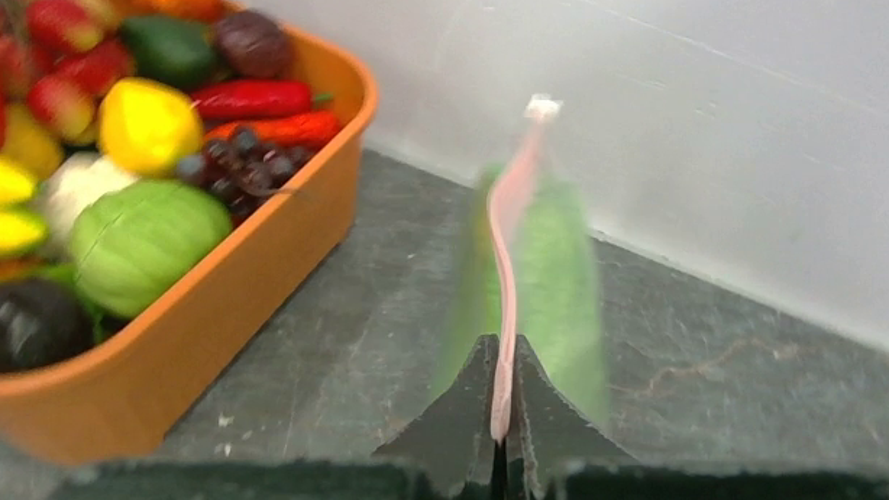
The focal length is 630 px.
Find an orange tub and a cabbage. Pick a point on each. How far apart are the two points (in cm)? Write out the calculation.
Orange tub: pixel (84, 410), depth: about 37.2 cm
Cabbage: pixel (152, 226), depth: about 37.1 cm
Offset in the image plane: about 11.8 cm
Depth offset = 37.2 - 37.1 = 0.1 cm
Straight-line distance = sqrt(offset in the image plane^2 + depth offset^2) = sqrt(11.8^2 + 0.1^2) = 11.8 cm
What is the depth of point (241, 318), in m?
0.476
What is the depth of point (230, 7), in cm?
55.1
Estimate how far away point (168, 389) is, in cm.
42.9
